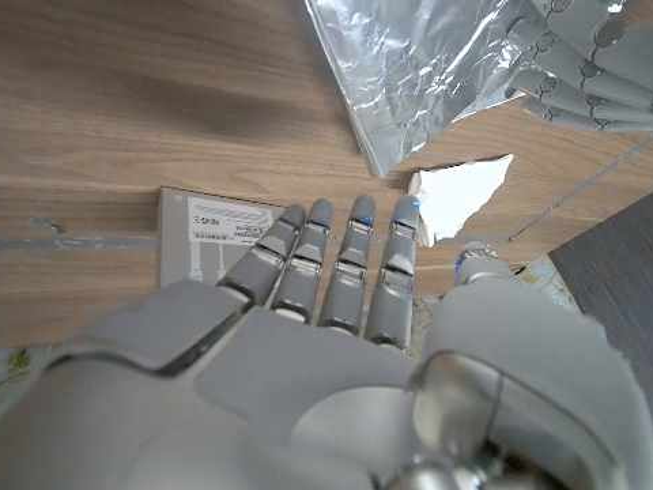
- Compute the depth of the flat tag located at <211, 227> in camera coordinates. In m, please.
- 0.262m
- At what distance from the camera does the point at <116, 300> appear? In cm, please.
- 40.6cm
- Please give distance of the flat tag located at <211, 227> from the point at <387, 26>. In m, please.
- 0.187m
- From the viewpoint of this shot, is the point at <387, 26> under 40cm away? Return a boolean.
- true
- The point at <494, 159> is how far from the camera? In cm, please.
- 30.7cm
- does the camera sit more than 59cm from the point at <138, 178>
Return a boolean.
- false
